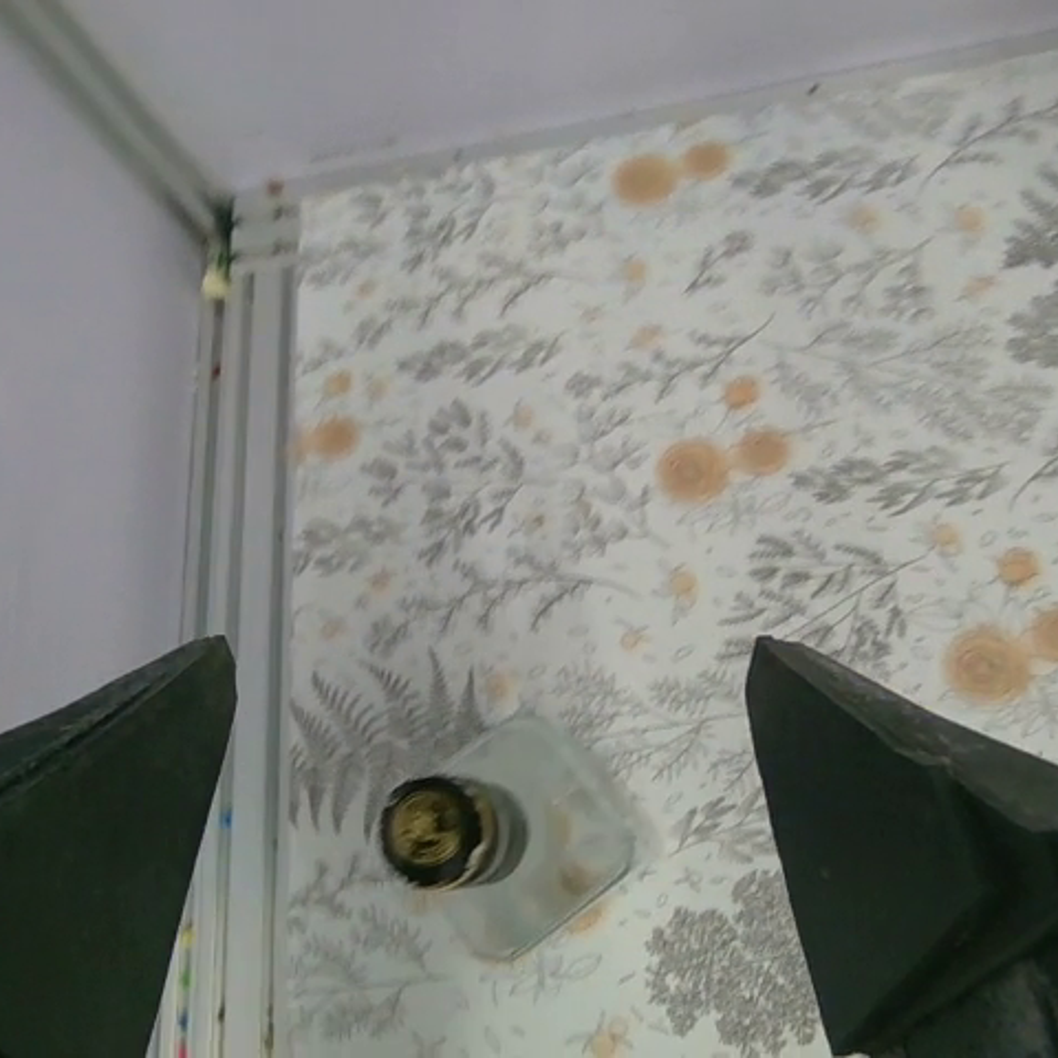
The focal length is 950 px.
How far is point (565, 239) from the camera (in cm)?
60.7
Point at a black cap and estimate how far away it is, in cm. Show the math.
Position in the image: (435, 832)
Edges: (435, 776), (435, 887)
Span in pixels = 887 − 776 = 111 px
Actual span ≈ 2.6 cm
Distance = focal length × actual span ÷ span in pixels = 950 × 2.6 ÷ 111 = 22.3 cm
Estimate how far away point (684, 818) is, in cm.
48.6
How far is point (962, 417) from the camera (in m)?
0.52
